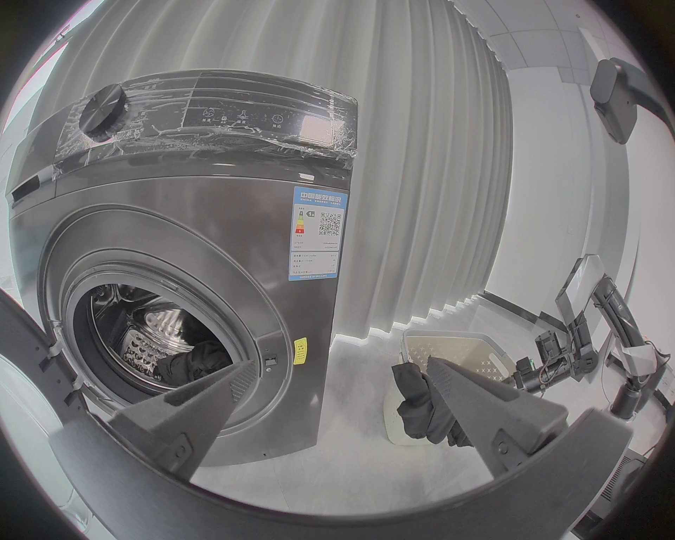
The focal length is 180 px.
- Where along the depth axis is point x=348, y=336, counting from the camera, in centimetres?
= 100.9
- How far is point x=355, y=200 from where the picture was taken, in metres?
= 0.731
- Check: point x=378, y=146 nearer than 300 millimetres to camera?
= no
